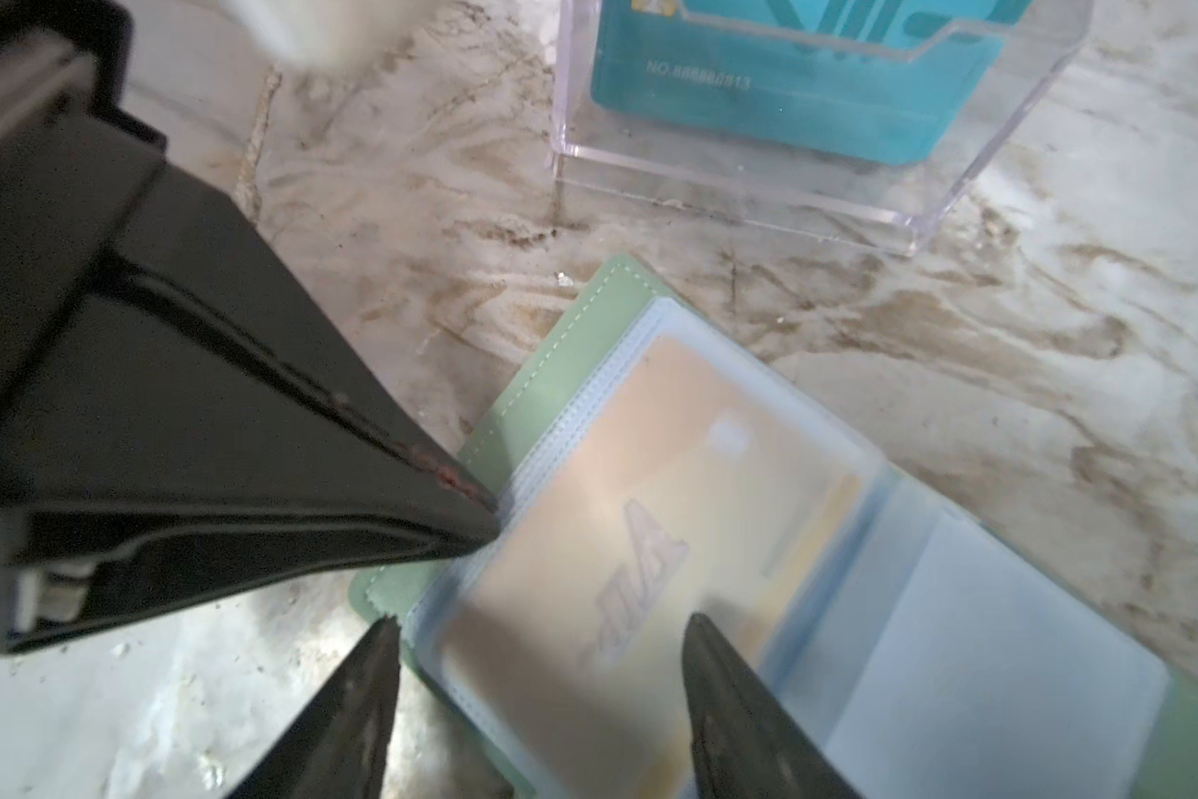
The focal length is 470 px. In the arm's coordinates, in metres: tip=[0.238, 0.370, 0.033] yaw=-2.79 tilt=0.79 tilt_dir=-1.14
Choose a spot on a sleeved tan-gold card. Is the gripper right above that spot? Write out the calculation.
Sleeved tan-gold card: at (685, 493)
Going straight down, the gripper lands at: (538, 636)
Gap right in the picture ≈ 0.033 m
Gap up in the picture ≈ 0.027 m
Picture right, in the arm's axes = (cos(yaw), sin(yaw)) = (cos(-2.79), sin(-2.79)) = (-0.939, -0.344)
Picture up, in the arm's axes = (-sin(yaw), cos(yaw)) = (0.344, -0.939)
Move = gap right × picture right + gap up × picture up = 0.033 × (-0.939, -0.344) + 0.027 × (0.344, -0.939) = (-0.022, -0.037) m
Goal = tip + move = (0.238, 0.370) + (-0.022, -0.037) = (0.216, 0.333) m
Distance to move = √((-0.022)² + (-0.037)²) = 0.043 m
Lined up (within 0.02 m)? 0.043 ≥ 0.02, so no
